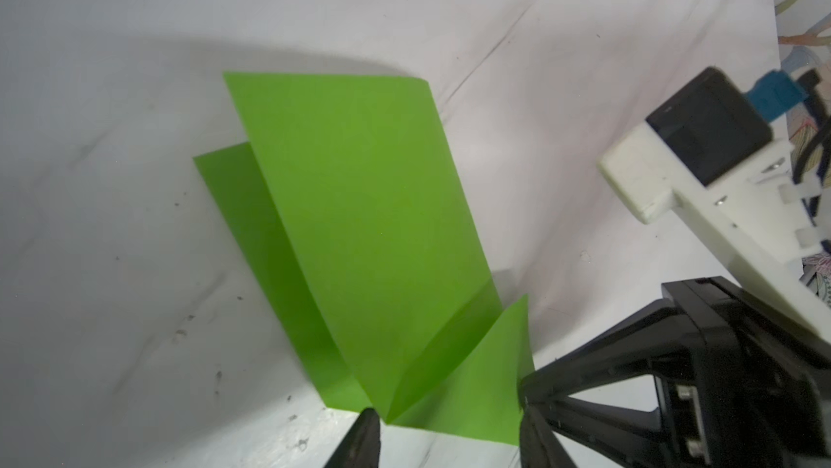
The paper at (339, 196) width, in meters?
Approx. 0.097 m
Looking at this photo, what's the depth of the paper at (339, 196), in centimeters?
Approx. 12.4 cm
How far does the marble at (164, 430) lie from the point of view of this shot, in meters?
Approx. 0.110 m
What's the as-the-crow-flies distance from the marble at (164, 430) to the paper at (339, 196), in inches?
Approx. 3.7 in
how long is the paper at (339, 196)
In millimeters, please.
Approx. 144 mm
